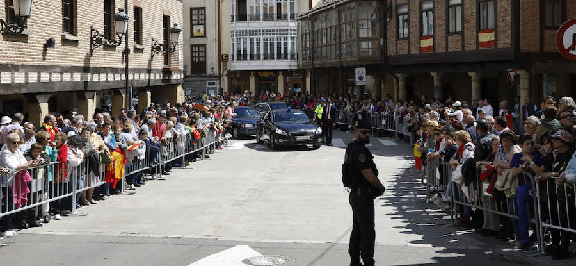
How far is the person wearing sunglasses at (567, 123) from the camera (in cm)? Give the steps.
Edges: (568, 111), (568, 132)
True size ≈ 29.3 cm
Size in pixels = 132 - 111 = 21 px
Focal length ≈ 690 px
Distance from the camera = focal length · true size / size in pixels = 690 · 29.3 / 21 = 962.7 cm
